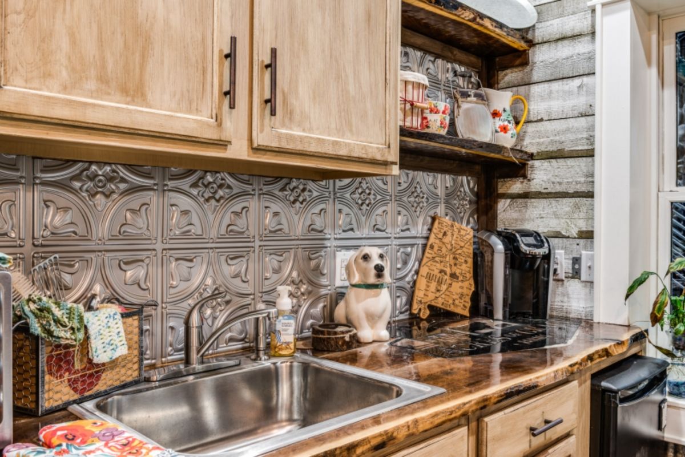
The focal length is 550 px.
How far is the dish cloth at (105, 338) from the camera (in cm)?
114.6
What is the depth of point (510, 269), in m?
2.188
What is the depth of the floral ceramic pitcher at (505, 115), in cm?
227.7
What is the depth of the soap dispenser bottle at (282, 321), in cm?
155.0
